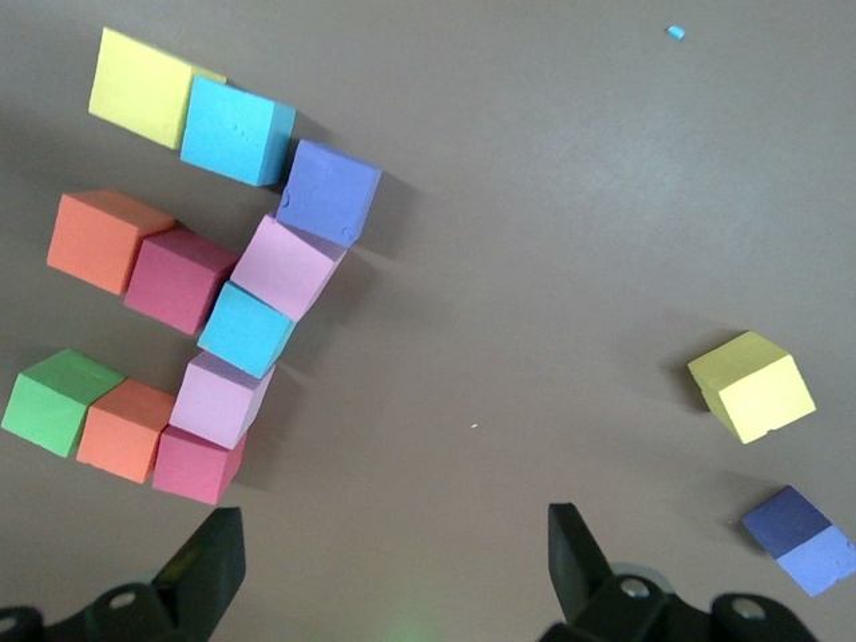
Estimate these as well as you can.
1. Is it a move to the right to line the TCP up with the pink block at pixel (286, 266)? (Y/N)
N.
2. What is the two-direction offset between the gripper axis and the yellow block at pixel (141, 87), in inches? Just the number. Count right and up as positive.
-7.5, 7.9
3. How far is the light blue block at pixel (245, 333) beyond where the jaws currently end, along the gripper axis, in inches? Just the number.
10.1
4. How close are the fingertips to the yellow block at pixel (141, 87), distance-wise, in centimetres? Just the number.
35.6
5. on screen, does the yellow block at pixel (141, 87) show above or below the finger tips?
Above.
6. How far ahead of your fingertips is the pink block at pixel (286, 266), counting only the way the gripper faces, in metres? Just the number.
0.243
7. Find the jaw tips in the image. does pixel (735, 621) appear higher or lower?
Lower.
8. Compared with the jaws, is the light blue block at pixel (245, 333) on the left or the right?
left
